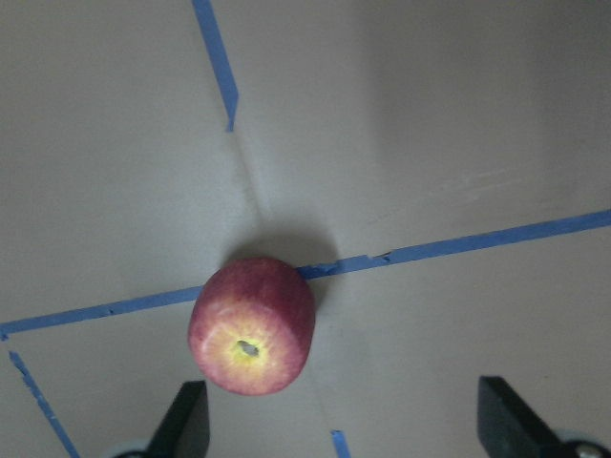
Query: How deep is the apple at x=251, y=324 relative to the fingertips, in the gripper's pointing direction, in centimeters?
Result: Around 7.6 centimeters forward.
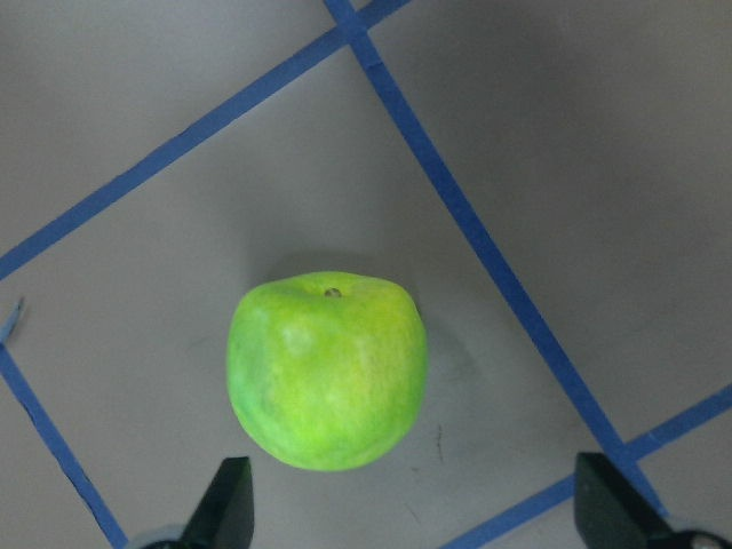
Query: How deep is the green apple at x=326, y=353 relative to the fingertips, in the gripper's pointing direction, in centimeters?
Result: Around 2.9 centimeters forward.
